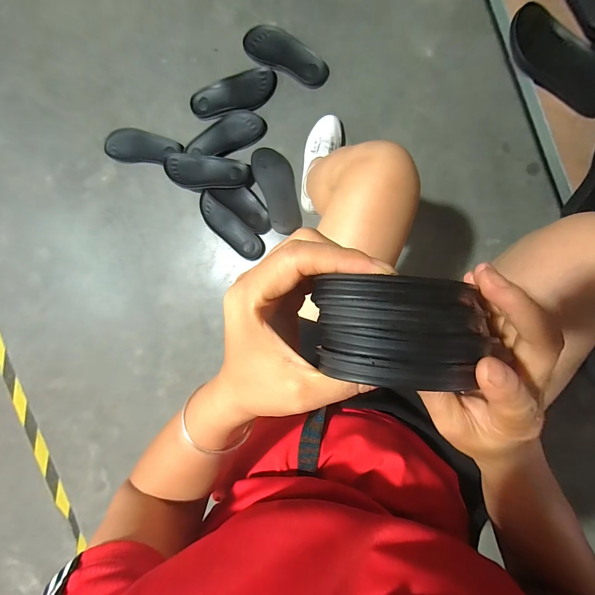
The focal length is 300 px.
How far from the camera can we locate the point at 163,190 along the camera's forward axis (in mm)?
850

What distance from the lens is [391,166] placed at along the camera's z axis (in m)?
0.364

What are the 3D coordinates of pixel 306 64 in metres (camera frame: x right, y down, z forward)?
(0.024, -0.596, 0.768)

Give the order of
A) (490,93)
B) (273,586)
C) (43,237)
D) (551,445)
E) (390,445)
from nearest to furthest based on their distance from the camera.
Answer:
(273,586) → (390,445) → (490,93) → (551,445) → (43,237)

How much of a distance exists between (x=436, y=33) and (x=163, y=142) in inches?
29.40

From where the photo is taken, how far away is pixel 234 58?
2.617 ft

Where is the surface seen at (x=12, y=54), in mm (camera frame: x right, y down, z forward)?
(-797, -680, 841)

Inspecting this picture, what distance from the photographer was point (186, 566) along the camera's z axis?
0.186 metres

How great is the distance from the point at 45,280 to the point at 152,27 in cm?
78.3

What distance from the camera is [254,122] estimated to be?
0.803 m

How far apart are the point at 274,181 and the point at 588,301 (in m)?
0.687

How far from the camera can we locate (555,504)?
26.1 centimetres

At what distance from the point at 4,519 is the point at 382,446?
139.6 centimetres

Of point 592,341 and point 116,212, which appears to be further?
point 116,212

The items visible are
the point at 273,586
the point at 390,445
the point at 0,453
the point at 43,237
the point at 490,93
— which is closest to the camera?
the point at 273,586

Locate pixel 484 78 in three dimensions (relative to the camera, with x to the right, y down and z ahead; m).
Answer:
(0.449, -0.525, 0.720)

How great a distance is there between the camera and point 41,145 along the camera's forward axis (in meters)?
0.855

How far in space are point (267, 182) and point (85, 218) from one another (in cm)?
55.3

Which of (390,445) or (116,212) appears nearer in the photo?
(390,445)

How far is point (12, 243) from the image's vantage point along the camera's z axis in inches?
35.68

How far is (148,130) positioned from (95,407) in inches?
33.22

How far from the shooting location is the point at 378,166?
1.198ft
